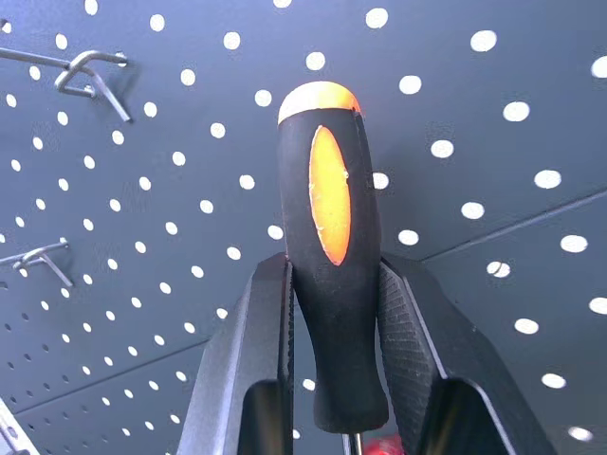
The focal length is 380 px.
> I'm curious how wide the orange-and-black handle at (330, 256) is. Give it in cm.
About 2.0 centimeters, judging by the image.
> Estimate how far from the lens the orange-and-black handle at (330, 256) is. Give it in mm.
Around 84 millimeters.
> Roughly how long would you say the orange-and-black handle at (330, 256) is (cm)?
Roughly 8.4 centimeters.
